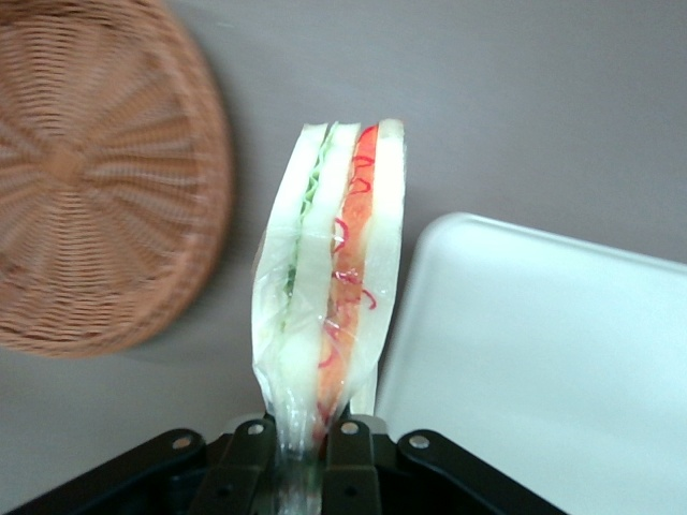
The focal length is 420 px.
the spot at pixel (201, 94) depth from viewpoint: 0.266 m.
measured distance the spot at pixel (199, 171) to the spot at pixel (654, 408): 0.413 m.
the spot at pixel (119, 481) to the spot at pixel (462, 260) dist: 0.281 m.
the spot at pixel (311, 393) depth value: 0.126 m.
